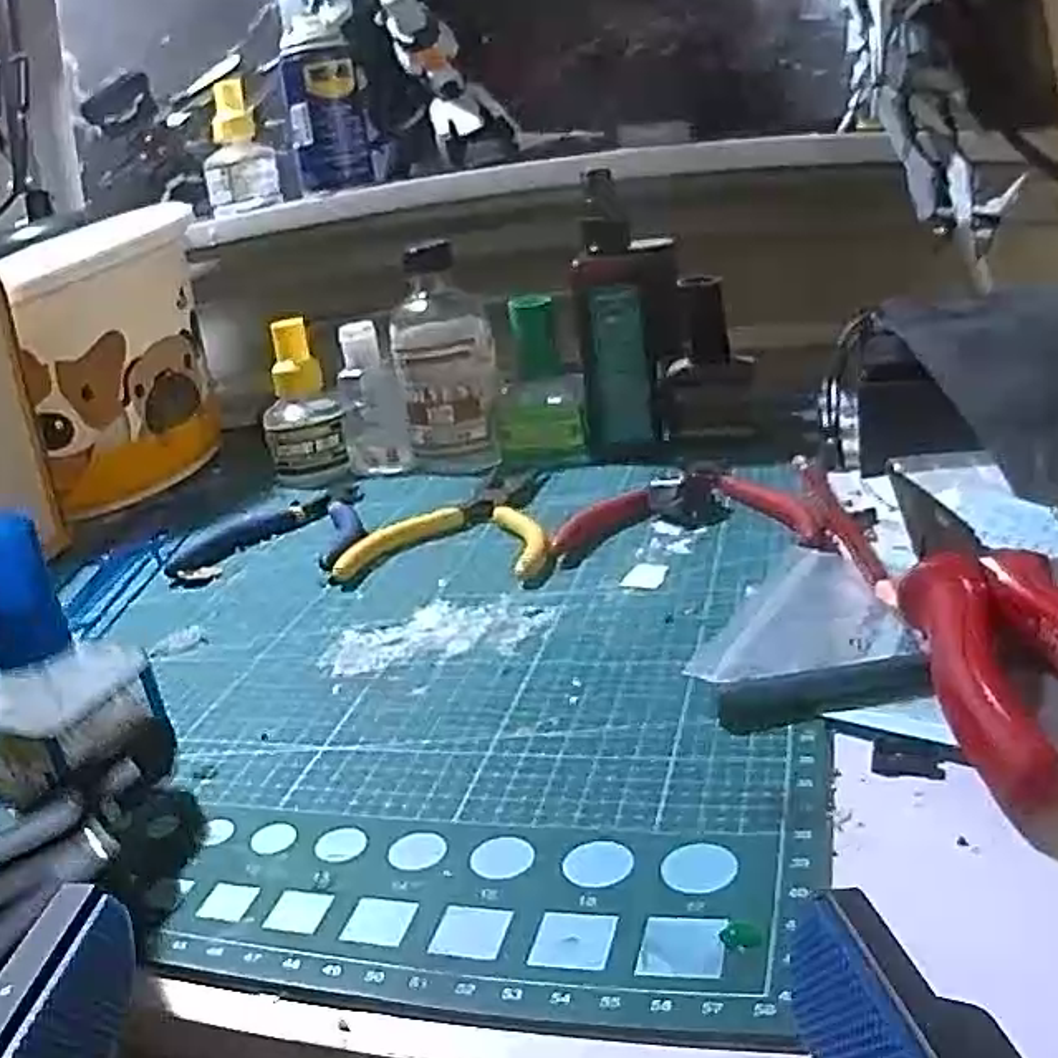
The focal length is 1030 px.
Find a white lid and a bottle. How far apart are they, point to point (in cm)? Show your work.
White lid: pixel (148, 234), depth ≈ 48.5 cm
Bottle: pixel (543, 406), depth ≈ 47.3 cm
Gap in the image plane ≈ 22.4 cm
Depth gap = 48.5 − 47.3 = 1.2 cm
Total distance = √(gap in the image plane² + depth gap²) = √(22.4² + 1.2²) = 22.4 cm
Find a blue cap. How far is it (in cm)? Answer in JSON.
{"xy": [0, 548], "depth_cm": 23.4}
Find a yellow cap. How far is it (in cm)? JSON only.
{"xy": [295, 370], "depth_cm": 50.6}
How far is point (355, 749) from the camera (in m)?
0.285
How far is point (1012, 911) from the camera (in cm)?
18.4
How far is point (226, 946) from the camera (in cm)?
21.8
